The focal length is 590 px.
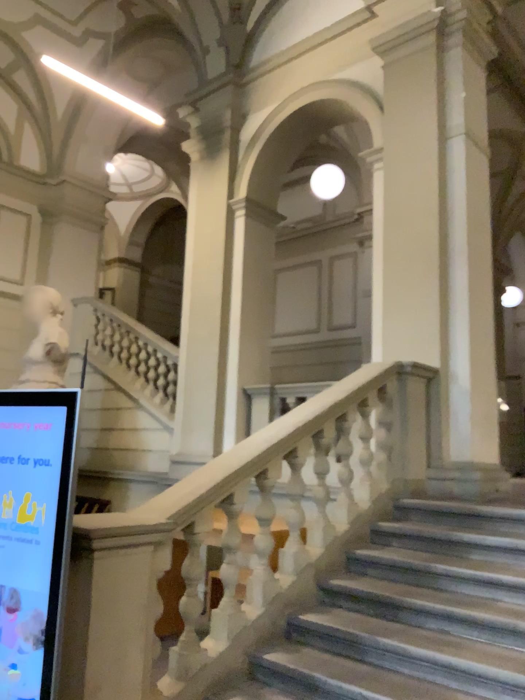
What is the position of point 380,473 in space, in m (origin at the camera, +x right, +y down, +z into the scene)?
(0.87, 0.93, 4.39)

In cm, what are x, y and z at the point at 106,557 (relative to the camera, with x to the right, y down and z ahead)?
(-65, 87, 244)

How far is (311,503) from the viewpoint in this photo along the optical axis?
3777mm

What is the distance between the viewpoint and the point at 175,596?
2824 mm

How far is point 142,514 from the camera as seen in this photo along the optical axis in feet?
8.41

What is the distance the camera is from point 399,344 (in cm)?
498

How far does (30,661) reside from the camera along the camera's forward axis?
2.12m

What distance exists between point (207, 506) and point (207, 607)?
511mm

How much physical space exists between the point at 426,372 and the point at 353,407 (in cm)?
88

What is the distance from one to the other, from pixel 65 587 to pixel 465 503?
2.73 meters

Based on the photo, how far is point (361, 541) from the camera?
390cm

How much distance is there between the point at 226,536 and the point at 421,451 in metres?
2.04

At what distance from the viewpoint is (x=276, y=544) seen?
3.86 metres

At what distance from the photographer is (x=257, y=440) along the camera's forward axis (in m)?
3.32

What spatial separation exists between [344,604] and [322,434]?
1.05 m

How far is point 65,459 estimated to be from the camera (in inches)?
87.3

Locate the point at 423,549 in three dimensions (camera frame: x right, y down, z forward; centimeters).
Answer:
(100, 126, 368)

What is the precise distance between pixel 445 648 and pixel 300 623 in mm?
802
